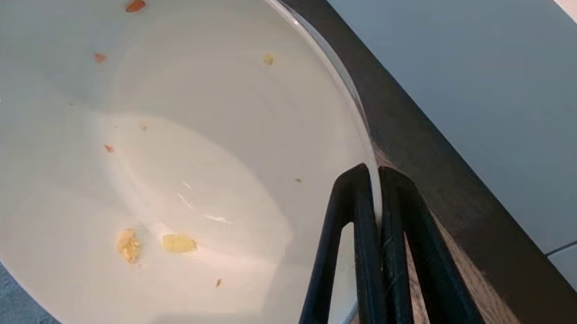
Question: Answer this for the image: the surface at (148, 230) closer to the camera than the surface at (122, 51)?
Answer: No.

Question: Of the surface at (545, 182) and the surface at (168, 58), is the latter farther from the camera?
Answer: No.

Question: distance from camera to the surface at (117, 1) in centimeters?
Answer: 14.9cm.

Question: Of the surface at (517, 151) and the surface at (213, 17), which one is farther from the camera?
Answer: The surface at (517, 151).

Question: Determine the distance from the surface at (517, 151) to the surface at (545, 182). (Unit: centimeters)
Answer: 4.6cm.

